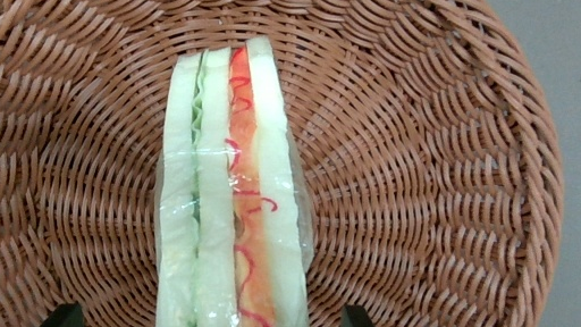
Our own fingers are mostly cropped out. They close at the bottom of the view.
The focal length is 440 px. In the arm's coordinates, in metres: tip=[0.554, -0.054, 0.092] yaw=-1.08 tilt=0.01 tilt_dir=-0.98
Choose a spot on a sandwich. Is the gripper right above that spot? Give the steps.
Sandwich: at (234, 234)
Spot straight below the gripper: (215, 312)
Gap right in the image: about 0.008 m
Gap up in the image: about 0.033 m
Image right, in the arm's axes = (cos(yaw), sin(yaw)) = (cos(-1.08), sin(-1.08)) = (0.471, -0.882)
Image up, in the arm's axes = (-sin(yaw), cos(yaw)) = (0.882, 0.471)
Move = gap right * image right + gap up * image up = 0.008 * (0.471, -0.882) + 0.033 * (0.882, 0.471) = (0.033, 0.008) m
Target = tip + move = (0.554, -0.054) + (0.033, 0.008) = (0.587, -0.046) m
Length of the move = sqrt(0.033^2 + 0.008^2) = 0.034 m
Lined up (within 0.02 m)? 0.034 >= 0.02, so no
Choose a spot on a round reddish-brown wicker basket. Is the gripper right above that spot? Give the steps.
Round reddish-brown wicker basket: at (427, 177)
Spot straight below the gripper: (215, 312)
Gap right in the image: about 0.111 m
Gap up in the image: about 0.035 m
Image right, in the arm's axes = (cos(yaw), sin(yaw)) = (cos(-1.08), sin(-1.08)) = (0.471, -0.882)
Image up, in the arm's axes = (-sin(yaw), cos(yaw)) = (0.882, 0.471)
Move = gap right * image right + gap up * image up = 0.111 * (0.471, -0.882) + 0.035 * (0.882, 0.471) = (0.083, -0.081) m
Target = tip + move = (0.554, -0.054) + (0.083, -0.081) = (0.637, -0.135) m
Length of the move = sqrt(0.083^2 + (-0.081)^2) = 0.116 m
Lined up (within 0.02 m)? 0.116 >= 0.02, so no
